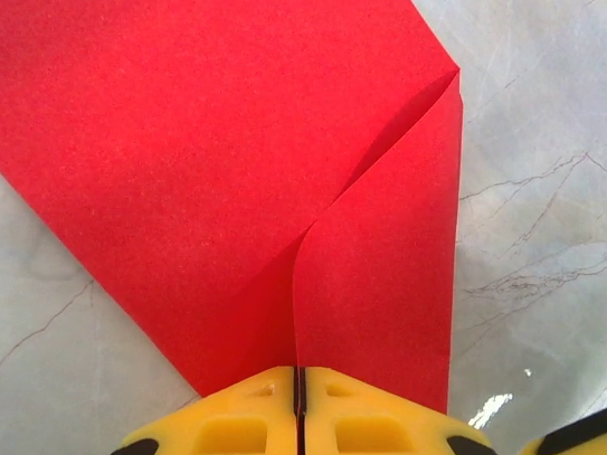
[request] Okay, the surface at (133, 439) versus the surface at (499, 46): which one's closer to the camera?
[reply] The surface at (133, 439)
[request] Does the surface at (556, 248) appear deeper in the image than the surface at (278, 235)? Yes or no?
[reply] Yes
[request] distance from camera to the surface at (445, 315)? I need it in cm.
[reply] 11.1 centimeters
